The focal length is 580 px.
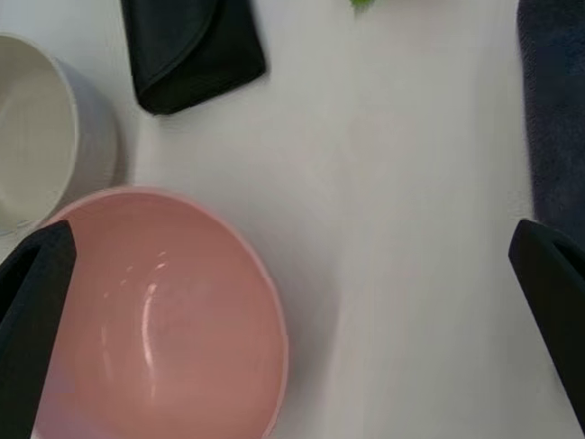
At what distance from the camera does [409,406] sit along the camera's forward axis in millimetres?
303

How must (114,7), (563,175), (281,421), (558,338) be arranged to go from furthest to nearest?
(114,7)
(281,421)
(563,175)
(558,338)

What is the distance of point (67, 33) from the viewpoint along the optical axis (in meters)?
0.366

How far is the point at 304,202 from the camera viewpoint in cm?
32.2

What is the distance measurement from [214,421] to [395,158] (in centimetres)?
17.2

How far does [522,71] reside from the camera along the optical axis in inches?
11.64

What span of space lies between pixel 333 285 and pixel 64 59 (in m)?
0.220

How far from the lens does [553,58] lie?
27.6 centimetres

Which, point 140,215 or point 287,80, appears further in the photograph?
point 287,80

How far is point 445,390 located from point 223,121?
0.191m

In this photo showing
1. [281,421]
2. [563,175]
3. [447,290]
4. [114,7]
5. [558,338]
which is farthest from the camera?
[114,7]

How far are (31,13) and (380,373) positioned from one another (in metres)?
0.311

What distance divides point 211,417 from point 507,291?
171 millimetres

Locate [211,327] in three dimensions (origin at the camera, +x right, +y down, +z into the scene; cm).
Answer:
(-4.6, 6.1, 32.4)

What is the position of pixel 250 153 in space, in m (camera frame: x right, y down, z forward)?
(-0.025, -0.037, 0.331)

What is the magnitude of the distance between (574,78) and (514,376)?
0.469ft

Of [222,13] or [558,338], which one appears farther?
[222,13]

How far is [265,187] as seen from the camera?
1.076ft

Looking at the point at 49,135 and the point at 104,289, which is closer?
the point at 104,289

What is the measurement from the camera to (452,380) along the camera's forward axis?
299 mm

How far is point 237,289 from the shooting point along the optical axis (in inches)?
12.55

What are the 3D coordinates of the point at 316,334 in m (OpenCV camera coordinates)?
(0.013, 0.064, 0.317)

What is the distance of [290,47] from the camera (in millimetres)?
327
